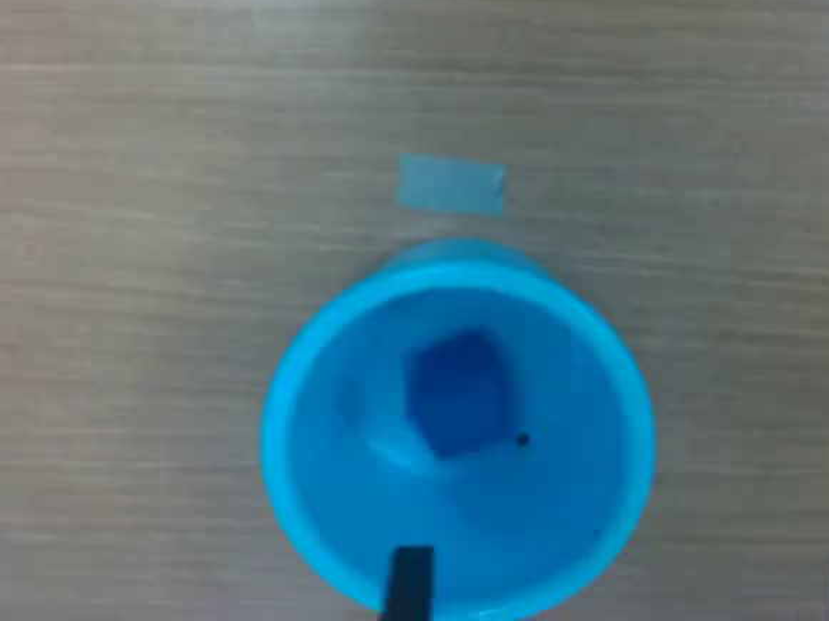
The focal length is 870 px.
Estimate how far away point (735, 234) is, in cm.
27.9
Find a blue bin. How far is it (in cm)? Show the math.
Location: (307, 493)
Edge pixels: (322, 308), (592, 578)
Span in pixels = sqrt((592 - 322)^2 + (578 - 308)^2) = 382 px
Real span: about 9.8 cm
Distance = focal length * real span / span in pixels = 870 * 9.8 / 382 = 22.3 cm
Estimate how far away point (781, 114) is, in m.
0.27
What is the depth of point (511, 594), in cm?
23.0
